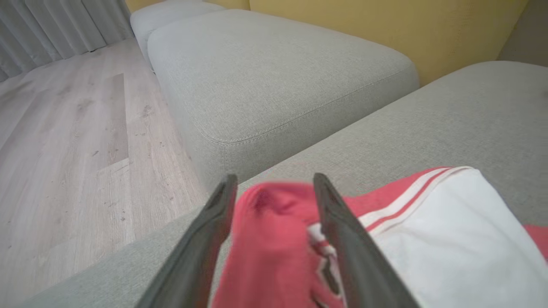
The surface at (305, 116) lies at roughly 0.383 m from the camera.
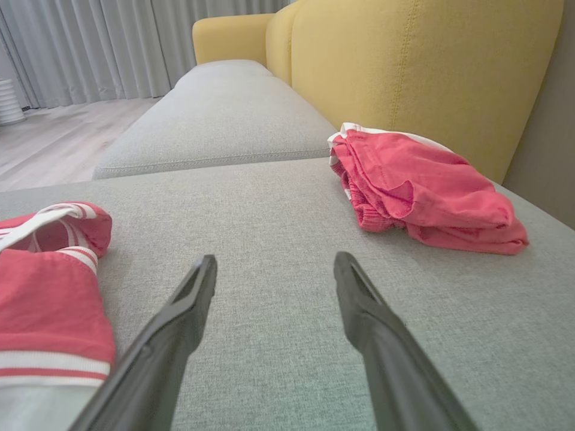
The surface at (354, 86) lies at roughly 0.681 m from the camera.
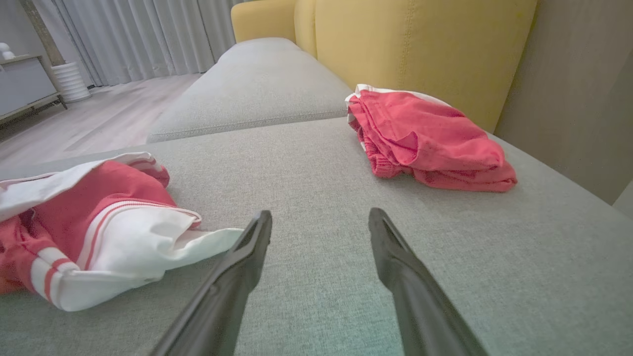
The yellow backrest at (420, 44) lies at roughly 0.477 m from the camera.
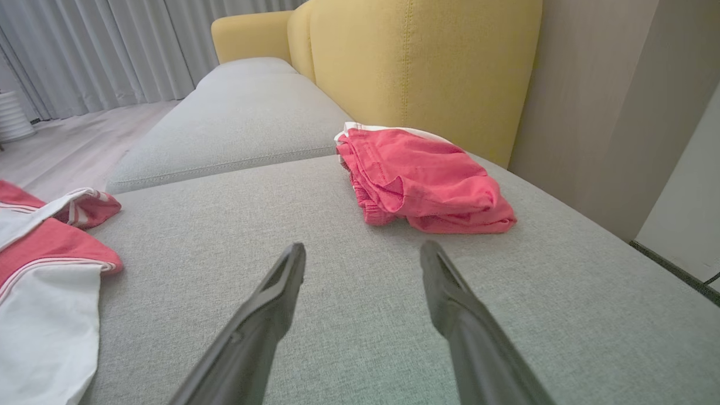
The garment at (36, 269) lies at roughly 0.183 m from the camera.
